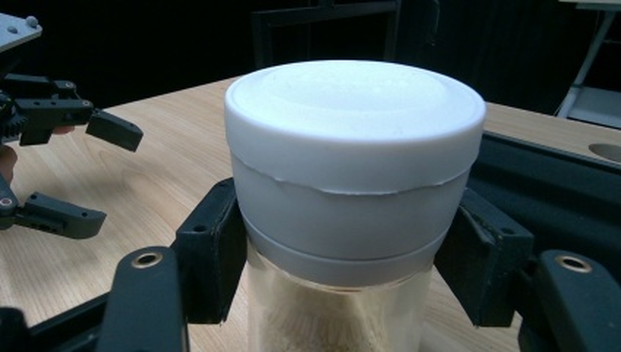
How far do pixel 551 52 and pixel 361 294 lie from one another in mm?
1918

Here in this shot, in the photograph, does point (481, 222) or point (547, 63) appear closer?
point (481, 222)

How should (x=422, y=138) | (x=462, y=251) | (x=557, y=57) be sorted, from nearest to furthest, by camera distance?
1. (x=422, y=138)
2. (x=462, y=251)
3. (x=557, y=57)

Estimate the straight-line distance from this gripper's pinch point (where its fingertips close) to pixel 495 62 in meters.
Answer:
2.04

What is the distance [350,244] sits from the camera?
6.4 cm

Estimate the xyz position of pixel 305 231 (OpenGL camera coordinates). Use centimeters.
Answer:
(-0.1, -1.1, -6.4)

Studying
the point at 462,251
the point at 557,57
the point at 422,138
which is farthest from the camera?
the point at 557,57

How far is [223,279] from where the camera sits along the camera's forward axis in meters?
0.07

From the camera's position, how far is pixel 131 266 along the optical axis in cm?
6.3

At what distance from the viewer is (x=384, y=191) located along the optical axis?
0.190 feet

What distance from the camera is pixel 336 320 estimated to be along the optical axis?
0.244ft

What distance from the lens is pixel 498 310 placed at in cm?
7.2

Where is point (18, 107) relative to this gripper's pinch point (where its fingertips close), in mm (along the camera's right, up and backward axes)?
(-241, 61, -139)

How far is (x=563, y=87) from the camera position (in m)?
1.47

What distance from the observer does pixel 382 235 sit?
63 millimetres

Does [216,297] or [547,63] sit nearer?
[216,297]

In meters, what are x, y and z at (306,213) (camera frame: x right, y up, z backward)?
(-0.001, -0.007, -0.062)

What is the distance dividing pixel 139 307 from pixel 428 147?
56 mm

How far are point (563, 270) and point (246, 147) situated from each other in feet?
0.21

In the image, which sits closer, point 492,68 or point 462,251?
point 462,251

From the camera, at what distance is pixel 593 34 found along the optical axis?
1.32 metres

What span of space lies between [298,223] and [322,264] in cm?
1.1

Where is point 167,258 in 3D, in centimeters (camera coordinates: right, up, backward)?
(-2.9, -1.7, -6.5)

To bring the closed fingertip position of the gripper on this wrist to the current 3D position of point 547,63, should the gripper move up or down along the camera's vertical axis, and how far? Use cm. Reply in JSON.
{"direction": "up", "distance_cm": 54.6}

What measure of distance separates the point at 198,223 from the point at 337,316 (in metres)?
0.04

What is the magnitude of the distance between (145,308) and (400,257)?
0.162 feet

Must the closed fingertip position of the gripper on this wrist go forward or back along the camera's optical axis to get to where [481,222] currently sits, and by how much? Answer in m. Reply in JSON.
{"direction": "back", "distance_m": 0.038}
